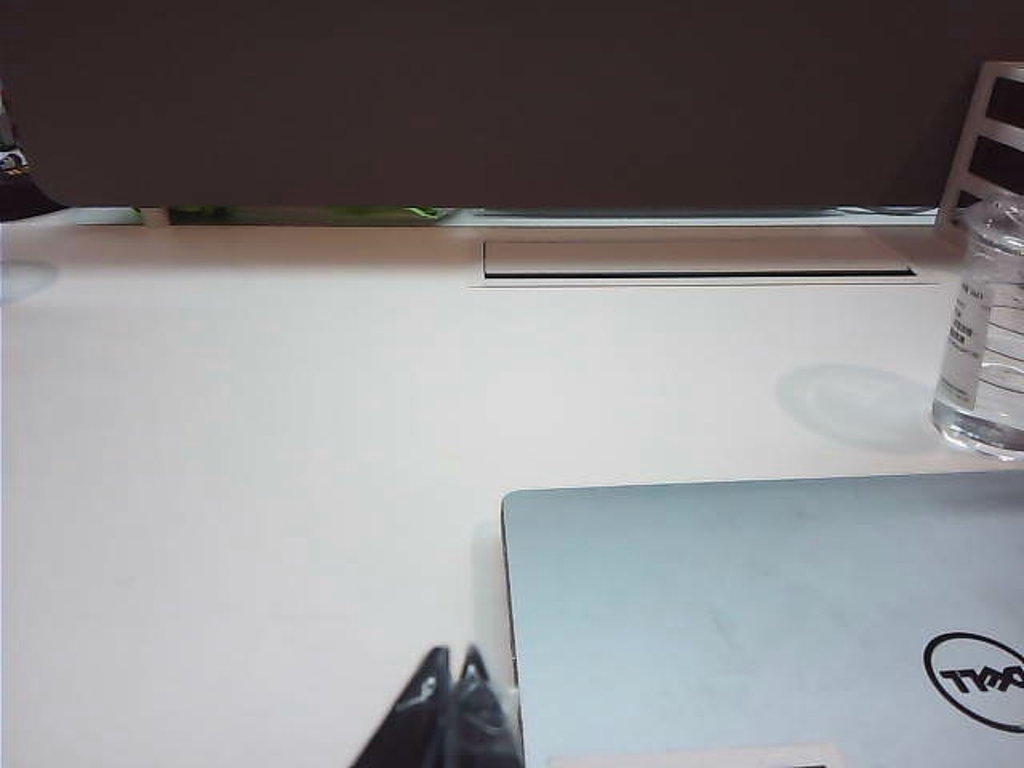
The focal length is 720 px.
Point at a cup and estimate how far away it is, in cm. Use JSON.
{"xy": [984, 328], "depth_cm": 36.9}
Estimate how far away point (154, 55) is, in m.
0.611
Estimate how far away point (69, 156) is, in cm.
65.0
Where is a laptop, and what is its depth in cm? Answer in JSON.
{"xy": [768, 615], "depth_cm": 27.0}
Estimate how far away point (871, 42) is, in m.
0.645
